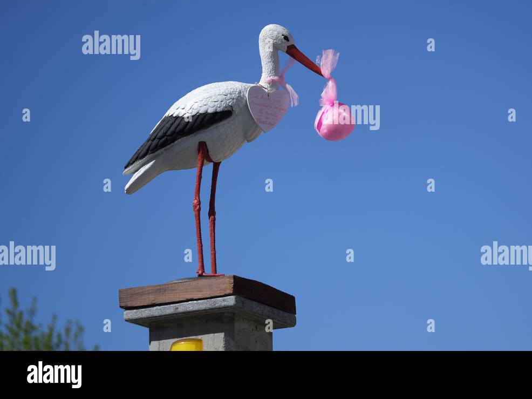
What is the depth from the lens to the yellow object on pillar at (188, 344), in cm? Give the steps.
Edge pixels: (170, 345), (203, 345)
Actual size across the line of sight ~ 29.7 cm
Apparent size = 203 - 170 = 33 px
Focal length ~ 870 px
Depth = focal length * actual size / apparent size = 870 * 29.7 / 33 = 783.0 cm
